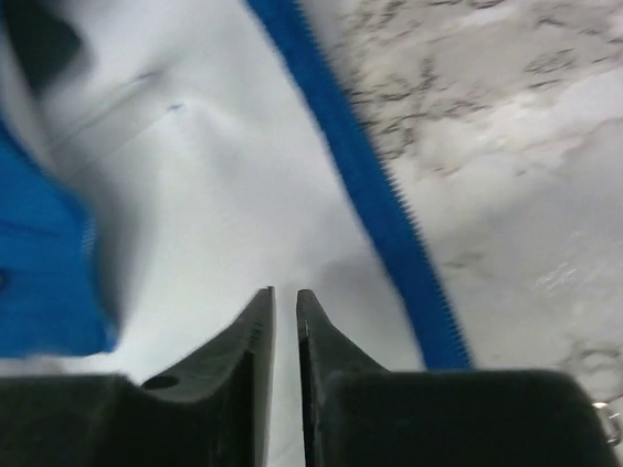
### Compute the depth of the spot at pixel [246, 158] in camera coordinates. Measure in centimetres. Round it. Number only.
18

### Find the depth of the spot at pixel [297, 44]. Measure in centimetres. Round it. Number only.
15

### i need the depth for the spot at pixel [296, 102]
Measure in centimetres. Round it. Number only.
16

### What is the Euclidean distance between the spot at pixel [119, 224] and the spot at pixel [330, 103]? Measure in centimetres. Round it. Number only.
12

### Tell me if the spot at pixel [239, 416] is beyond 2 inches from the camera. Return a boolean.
True

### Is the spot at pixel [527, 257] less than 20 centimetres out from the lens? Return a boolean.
True

